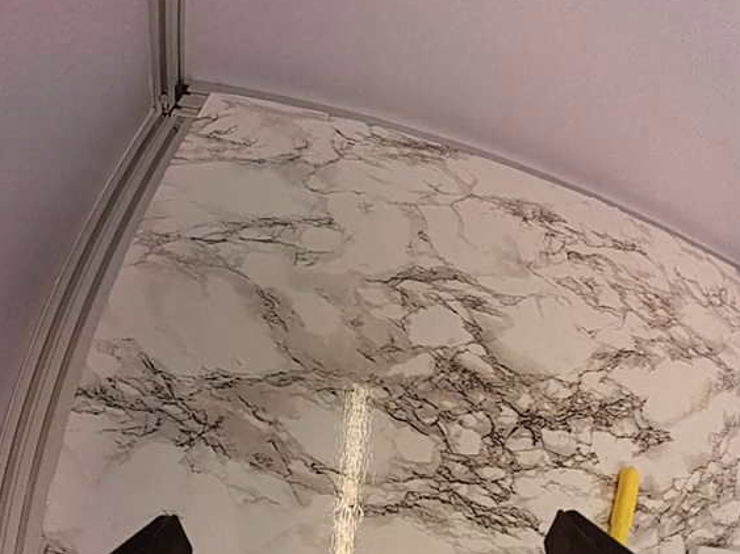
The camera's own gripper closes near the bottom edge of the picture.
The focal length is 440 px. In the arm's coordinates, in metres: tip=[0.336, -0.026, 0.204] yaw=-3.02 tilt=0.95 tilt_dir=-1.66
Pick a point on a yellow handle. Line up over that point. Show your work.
Yellow handle: pixel (627, 479)
Spot straight below the gripper: (283, 539)
Offset right in the image: about 0.295 m
Offset up in the image: about 0.029 m
Image right, in the arm's axes = (cos(yaw), sin(yaw)) = (cos(-3.02), sin(-3.02)) = (-0.993, -0.121)
Image up, in the arm's axes = (-sin(yaw), cos(yaw)) = (0.121, -0.993)
Move = offset right * image right + offset up * image up = 0.295 * (-0.993, -0.121) + 0.029 * (0.121, -0.993) = (-0.289, -0.064) m
Goal = tip + move = (0.336, -0.026) + (-0.289, -0.064) = (0.047, -0.090) m
Length of the move = sqrt((-0.289)^2 + (-0.064)^2) = 0.296 m
Lined up already (within 0.02 m)? 0.296 >= 0.02, so no
